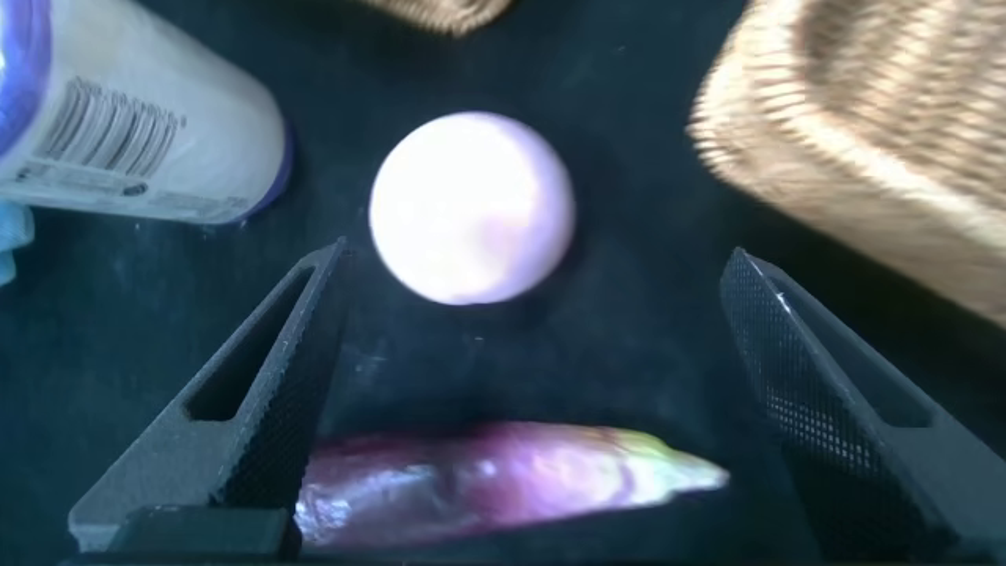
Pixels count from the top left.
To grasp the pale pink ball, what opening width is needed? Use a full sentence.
The span of the pale pink ball from edge to edge is 6.8 cm.

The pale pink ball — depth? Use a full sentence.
In camera coordinates, the pale pink ball has a depth of 16.0 cm.

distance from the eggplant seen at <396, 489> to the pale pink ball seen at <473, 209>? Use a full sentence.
The distance of the eggplant seen at <396, 489> from the pale pink ball seen at <473, 209> is about 10.2 cm.

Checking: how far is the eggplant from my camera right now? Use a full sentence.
The scene depth at the eggplant is 18.0 cm.

